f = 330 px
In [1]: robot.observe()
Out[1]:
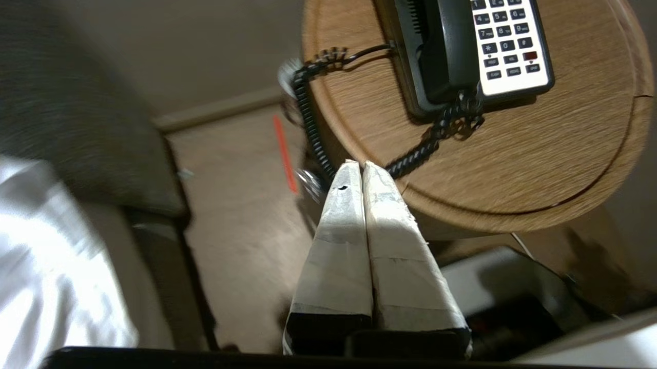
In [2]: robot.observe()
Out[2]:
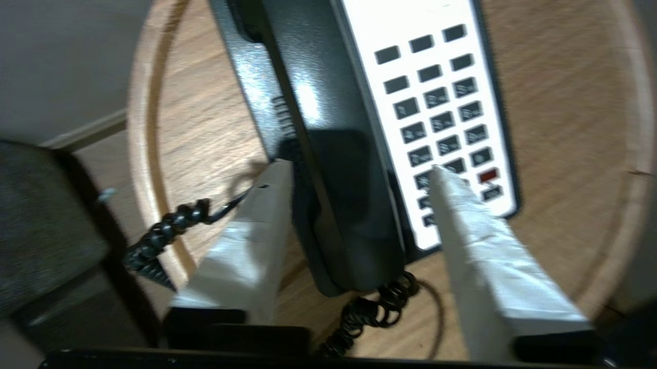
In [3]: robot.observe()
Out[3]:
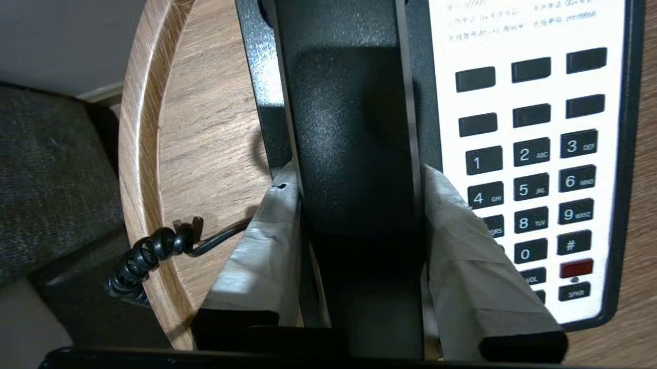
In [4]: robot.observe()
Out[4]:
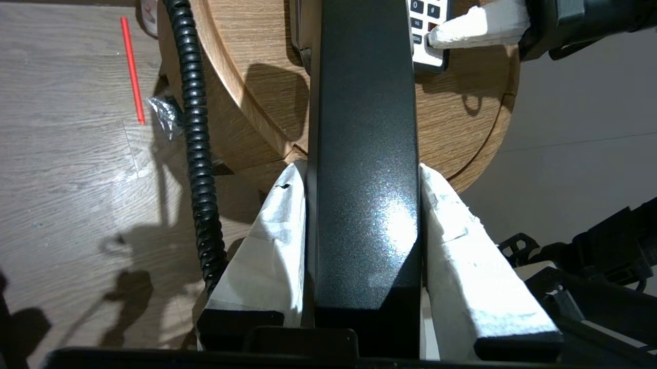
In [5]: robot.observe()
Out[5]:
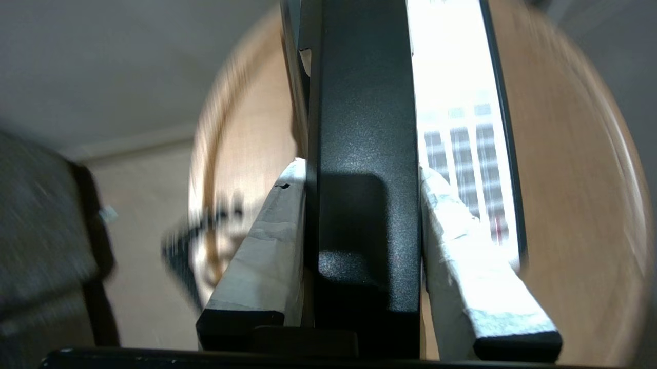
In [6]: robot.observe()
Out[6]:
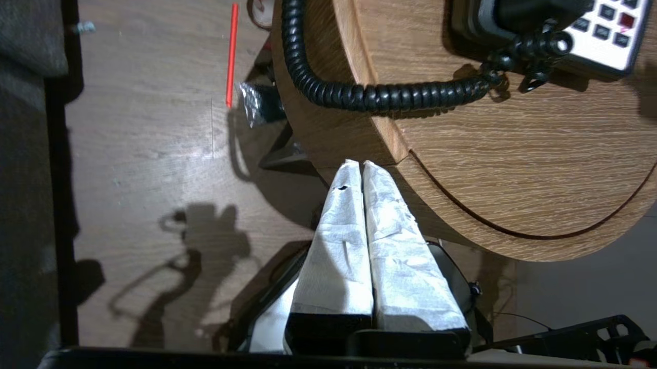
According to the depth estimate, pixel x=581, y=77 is 0.29 metres from the camera.
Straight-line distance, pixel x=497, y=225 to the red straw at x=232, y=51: 0.81 metres.
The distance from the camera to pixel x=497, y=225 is 0.25 metres.
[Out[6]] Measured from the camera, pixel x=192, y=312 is 0.81 metres away.
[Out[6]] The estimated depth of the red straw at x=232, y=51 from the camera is 0.86 metres.
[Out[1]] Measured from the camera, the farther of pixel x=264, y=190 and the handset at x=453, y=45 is pixel x=264, y=190.
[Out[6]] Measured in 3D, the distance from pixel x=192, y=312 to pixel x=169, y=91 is 0.53 metres.
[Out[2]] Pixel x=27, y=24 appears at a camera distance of 0.35 metres.
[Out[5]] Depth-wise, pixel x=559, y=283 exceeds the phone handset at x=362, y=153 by 0.19 metres.
